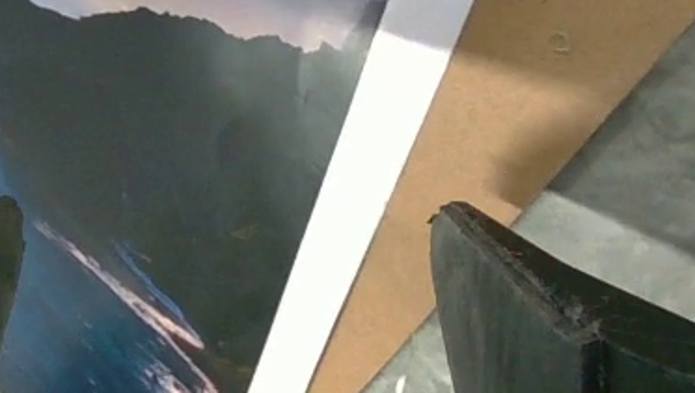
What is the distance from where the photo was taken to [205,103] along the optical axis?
21.0 centimetres

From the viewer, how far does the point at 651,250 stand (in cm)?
15.5

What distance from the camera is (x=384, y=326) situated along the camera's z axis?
8.12 inches

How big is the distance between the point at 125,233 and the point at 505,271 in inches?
7.04

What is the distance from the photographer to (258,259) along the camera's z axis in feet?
0.739

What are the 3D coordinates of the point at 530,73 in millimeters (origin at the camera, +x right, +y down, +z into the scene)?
(33, -23, 152)

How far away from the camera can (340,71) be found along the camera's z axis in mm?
178

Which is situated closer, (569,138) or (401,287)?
(569,138)

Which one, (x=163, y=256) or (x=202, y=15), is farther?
(x=163, y=256)

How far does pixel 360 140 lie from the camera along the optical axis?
18.4 centimetres

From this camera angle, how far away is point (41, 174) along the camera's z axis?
0.915 feet

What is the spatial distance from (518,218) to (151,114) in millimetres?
110

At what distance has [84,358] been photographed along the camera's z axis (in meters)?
0.321

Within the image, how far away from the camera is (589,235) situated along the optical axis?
0.528 feet

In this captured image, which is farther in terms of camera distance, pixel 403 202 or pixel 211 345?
pixel 211 345

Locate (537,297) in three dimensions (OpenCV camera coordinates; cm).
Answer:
(2.2, 1.1, 9.9)

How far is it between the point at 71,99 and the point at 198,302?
2.97 inches

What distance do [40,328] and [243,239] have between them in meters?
0.155

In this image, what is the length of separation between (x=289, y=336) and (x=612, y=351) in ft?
0.515

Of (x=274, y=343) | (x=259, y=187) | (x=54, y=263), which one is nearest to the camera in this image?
(x=259, y=187)

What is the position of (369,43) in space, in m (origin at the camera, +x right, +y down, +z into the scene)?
(0.004, -0.032, 0.170)

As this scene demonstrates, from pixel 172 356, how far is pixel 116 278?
0.108ft

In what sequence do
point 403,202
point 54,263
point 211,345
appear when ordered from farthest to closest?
point 54,263 → point 211,345 → point 403,202
